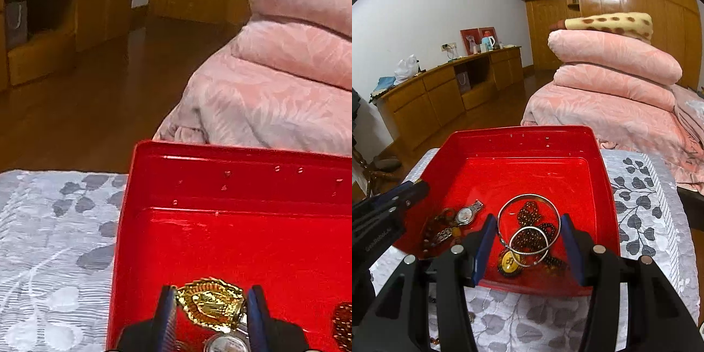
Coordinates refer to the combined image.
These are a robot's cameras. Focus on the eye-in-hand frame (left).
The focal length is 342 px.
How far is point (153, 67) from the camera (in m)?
1.932
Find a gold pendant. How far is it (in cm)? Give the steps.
Position in the image: (209, 308)
Edges: (210, 277), (210, 329)
Apparent size = 329 - 277 = 52 px
Physical size: about 2.0 cm
Depth = focal length * physical size / apparent size = 342 * 2.0 / 52 = 13.2 cm
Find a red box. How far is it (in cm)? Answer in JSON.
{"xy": [289, 163], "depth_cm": 26.8}
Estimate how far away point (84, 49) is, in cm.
196.6
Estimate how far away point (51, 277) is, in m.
0.217
